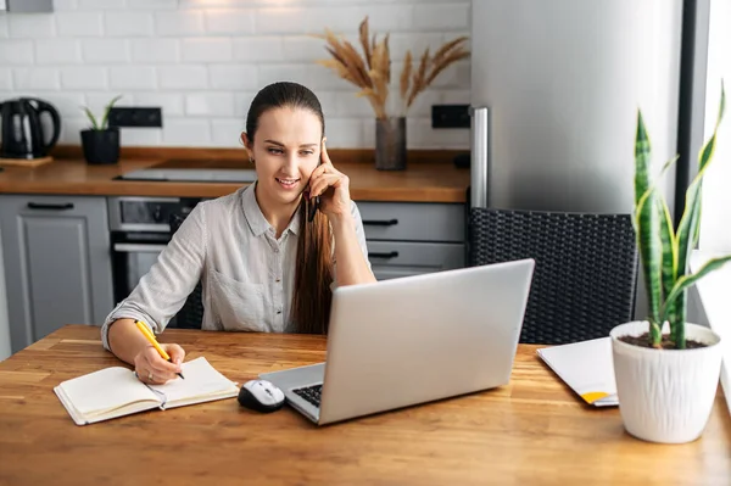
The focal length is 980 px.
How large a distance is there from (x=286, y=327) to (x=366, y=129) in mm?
1680

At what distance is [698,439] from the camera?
1.47 meters

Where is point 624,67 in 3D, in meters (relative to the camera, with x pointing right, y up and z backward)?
(0.75, 0.51, -2.82)

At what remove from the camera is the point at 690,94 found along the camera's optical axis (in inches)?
112

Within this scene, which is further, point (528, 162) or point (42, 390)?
point (528, 162)

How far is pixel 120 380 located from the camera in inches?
67.6

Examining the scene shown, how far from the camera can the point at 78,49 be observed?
3908 millimetres

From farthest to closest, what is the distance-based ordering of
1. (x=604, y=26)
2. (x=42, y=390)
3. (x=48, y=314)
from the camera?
(x=48, y=314) > (x=604, y=26) > (x=42, y=390)

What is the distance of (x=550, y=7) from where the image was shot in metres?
2.84

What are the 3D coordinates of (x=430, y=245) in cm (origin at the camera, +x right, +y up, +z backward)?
(21, -1, -318)

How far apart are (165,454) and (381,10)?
2.54 metres

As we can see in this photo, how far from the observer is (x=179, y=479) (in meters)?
1.37

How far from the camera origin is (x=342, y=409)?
1.53 m

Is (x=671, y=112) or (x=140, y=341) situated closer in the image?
(x=140, y=341)

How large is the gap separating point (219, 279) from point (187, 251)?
0.10 metres

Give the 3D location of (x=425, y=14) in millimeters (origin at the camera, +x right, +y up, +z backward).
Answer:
(224, 852, -3627)

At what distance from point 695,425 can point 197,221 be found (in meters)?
1.18

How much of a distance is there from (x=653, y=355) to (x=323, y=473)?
51 cm

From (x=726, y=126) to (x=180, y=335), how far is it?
62.6 inches

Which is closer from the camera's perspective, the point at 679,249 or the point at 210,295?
the point at 679,249

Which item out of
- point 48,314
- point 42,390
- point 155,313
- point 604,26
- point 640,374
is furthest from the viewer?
point 48,314

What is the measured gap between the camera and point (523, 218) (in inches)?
105

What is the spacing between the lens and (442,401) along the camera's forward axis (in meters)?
1.63
